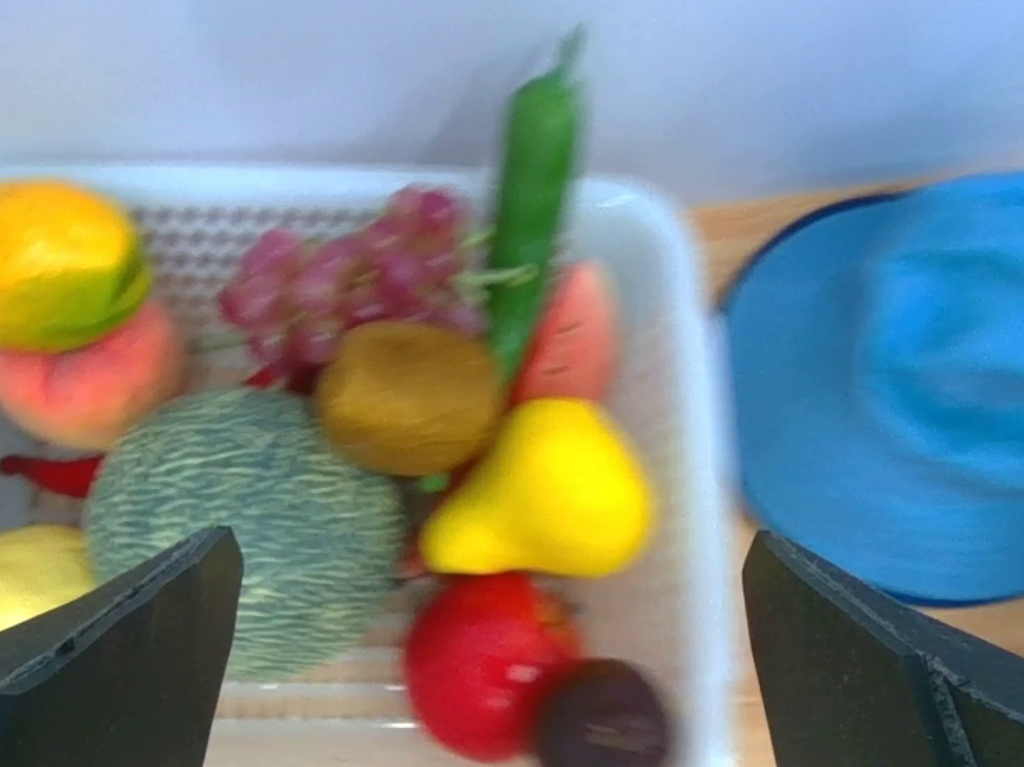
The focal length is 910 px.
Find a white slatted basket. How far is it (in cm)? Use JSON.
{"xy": [703, 458], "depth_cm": 34.8}
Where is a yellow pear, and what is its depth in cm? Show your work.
Position in the image: (546, 491)
Endpoints: (463, 484), (654, 490)
Apparent size = sqrt((654 - 463)^2 + (490 - 484)^2) = 191 px
Real size ≈ 7.0 cm
Distance = focal length * real size / apparent size = 910 * 7.0 / 191 = 33.4 cm
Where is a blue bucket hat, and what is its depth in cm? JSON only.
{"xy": [986, 375], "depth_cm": 35.5}
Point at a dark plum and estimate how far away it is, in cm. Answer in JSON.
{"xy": [602, 731], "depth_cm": 30.6}
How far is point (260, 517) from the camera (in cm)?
31.3
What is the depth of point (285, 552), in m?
0.315
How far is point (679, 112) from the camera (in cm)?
41.4
